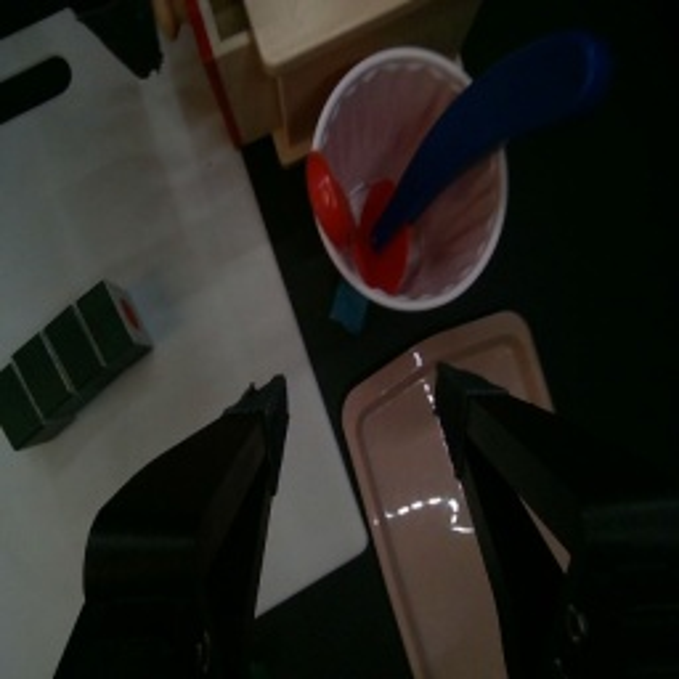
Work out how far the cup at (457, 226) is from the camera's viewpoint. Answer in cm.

27.0 cm.

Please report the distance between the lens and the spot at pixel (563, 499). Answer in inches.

3.0 in.

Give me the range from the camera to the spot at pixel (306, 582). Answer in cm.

31.4 cm.

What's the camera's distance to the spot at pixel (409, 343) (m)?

0.326 m.

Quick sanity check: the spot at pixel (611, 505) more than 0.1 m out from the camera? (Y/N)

N.

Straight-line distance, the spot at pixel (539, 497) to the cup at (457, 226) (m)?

0.206 m.

